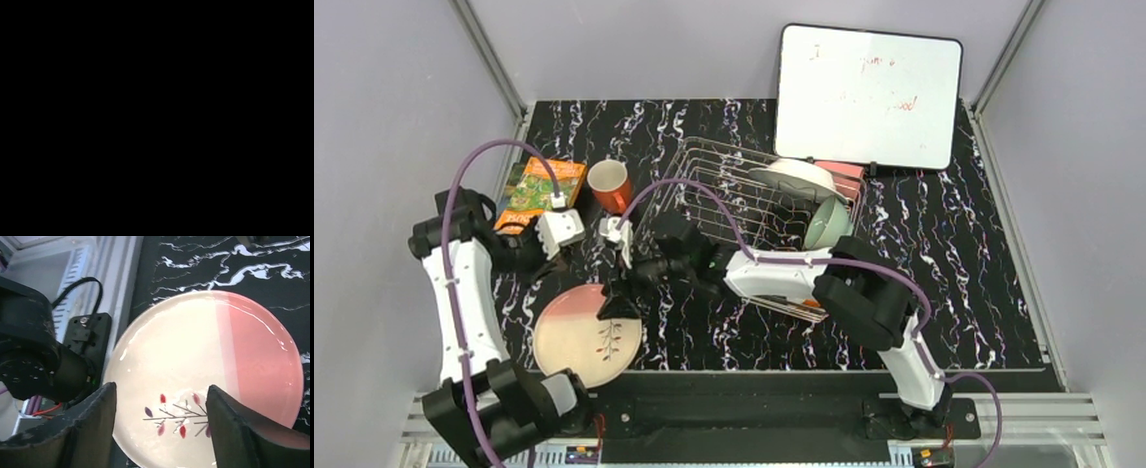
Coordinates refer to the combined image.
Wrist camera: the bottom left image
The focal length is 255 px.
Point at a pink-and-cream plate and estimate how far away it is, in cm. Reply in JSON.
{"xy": [212, 361], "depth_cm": 27.1}
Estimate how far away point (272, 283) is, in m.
0.293
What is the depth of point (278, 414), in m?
0.228
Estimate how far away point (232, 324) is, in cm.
28.0
